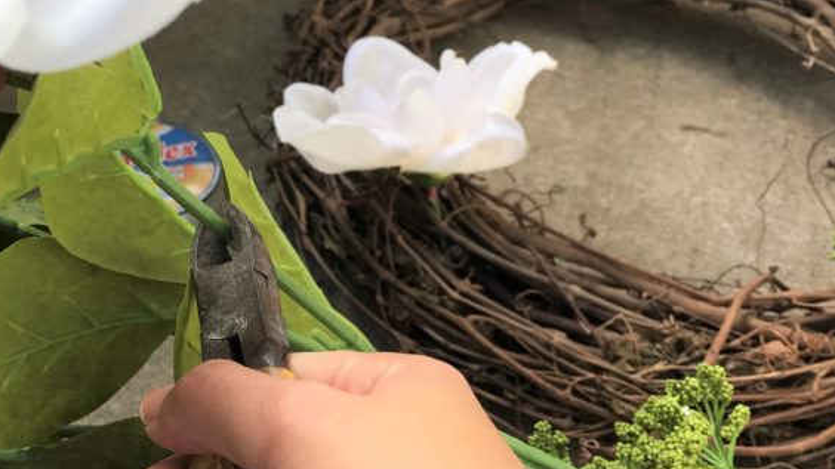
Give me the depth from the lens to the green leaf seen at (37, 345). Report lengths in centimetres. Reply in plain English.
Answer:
Measured from the camera, the green leaf seen at (37, 345) is 47.0cm away.
